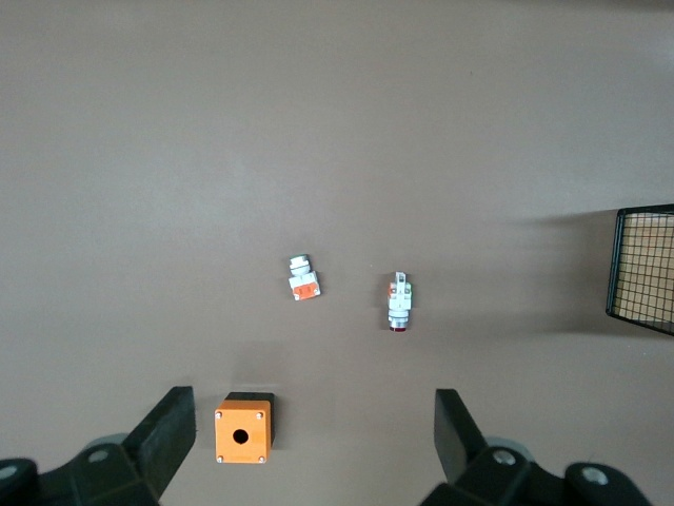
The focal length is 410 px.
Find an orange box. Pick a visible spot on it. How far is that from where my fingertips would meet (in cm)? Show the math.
Where the fingertips would meet: pixel (314, 412), depth ≈ 16.4 cm
Orange box: pixel (244, 422), depth ≈ 56.6 cm
Ahead = object depth − fingertip depth = 56.6 − 16.4 = 40.2 cm
Right of the fingertips ≈ -12.2 cm
Down from the fingertips ≈ 16.7 cm
Total distance = √(ahead² + right² + down²) = √(40.2² + (-12.2)² + 16.7²) = 45.2 cm
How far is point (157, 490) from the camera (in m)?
0.127
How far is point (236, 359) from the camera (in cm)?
62.2
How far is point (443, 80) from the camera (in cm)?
58.4
